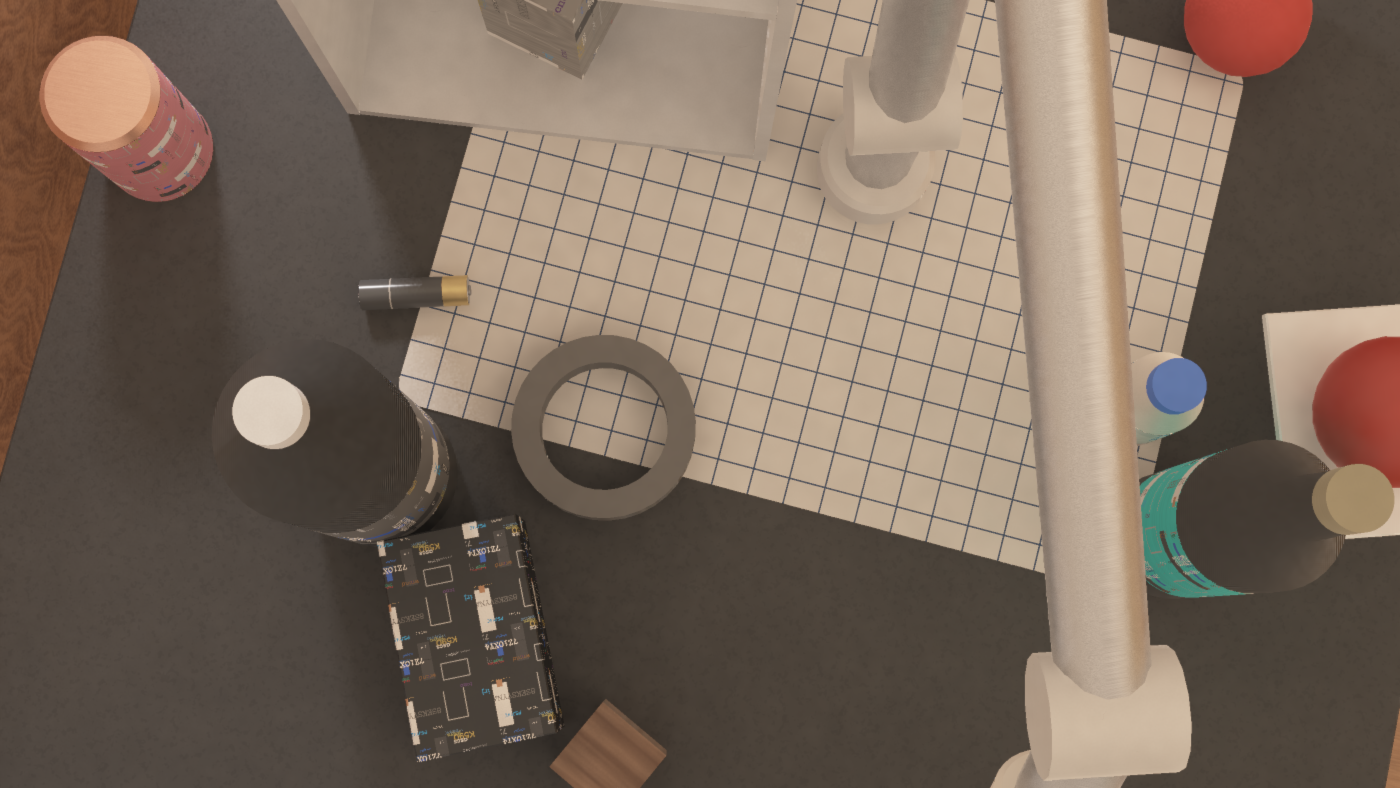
* **depth to the battery near (x=414, y=292):** 106.5 cm
* **the block near (x=609, y=752) depth beyond the bottle near (x=1254, y=519):** 15.6 cm
* **estimated depth of the point at (x=1116, y=16):** 111.5 cm
* **the point at (x=1087, y=652)-the point at (x=1224, y=65) closer to camera:** the point at (x=1087, y=652)
* **Euclidean distance the battery near (x=414, y=292) to the block near (x=609, y=752):** 29.6 cm
